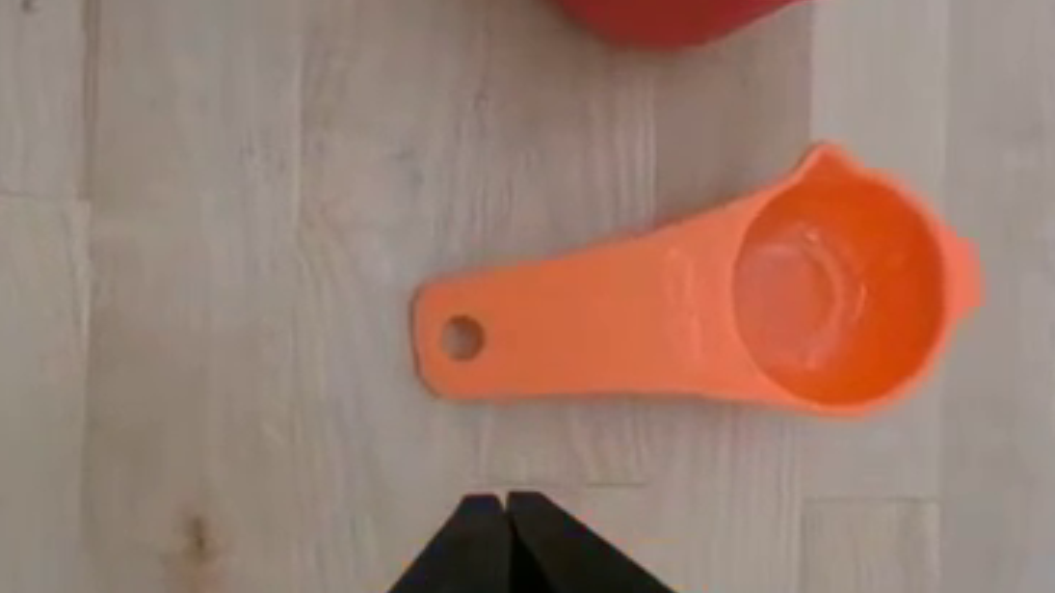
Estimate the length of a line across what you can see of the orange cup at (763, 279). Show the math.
Actual size ~ 13.1 cm
Edges: (443, 279), (978, 279)
Apparent size = 978 - 443 = 535 px
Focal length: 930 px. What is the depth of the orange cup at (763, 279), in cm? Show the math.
Depth = focal length * actual size / apparent size = 930 * 13.1 / 535 = 22.8 cm
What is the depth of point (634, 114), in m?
0.242
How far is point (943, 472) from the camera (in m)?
0.266
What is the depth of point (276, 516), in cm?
21.9
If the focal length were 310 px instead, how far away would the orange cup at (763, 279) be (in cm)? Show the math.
Depth = focal length * actual size / apparent size = 310 * 13.1 / 535 = 7.6 cm
